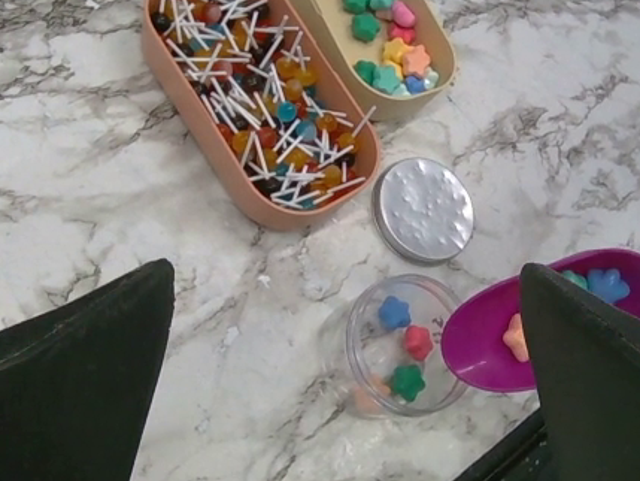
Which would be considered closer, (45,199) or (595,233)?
(45,199)

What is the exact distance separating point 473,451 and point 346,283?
0.477 feet

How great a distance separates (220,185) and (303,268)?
0.257ft

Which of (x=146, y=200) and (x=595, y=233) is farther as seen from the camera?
(x=595, y=233)

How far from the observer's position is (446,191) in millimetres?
451

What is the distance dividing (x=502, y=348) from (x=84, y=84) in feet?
1.000

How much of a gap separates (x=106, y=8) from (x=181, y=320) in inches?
8.75

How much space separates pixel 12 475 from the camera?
0.291 ft

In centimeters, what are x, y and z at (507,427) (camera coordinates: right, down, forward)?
(13.6, 13.5, 41.8)

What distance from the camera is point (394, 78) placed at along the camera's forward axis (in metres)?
0.444

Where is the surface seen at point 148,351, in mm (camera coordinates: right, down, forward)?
(-39, 25, 138)

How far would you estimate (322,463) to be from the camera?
0.367m

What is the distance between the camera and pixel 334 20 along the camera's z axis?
1.532ft

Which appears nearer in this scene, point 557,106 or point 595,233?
point 595,233

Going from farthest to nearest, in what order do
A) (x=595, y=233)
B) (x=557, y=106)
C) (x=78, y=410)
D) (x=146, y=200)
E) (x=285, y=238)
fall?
(x=557, y=106), (x=595, y=233), (x=285, y=238), (x=146, y=200), (x=78, y=410)

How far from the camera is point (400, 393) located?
1.275ft

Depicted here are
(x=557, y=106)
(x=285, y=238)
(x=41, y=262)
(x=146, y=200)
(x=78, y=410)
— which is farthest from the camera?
(x=557, y=106)

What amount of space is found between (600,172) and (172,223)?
0.397 meters

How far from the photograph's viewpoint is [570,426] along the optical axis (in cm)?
11.1

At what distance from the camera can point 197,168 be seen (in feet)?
1.298

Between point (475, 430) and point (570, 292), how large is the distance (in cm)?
32.3

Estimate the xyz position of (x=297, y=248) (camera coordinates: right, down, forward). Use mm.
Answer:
(-15, 5, 403)

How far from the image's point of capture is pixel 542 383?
0.128m
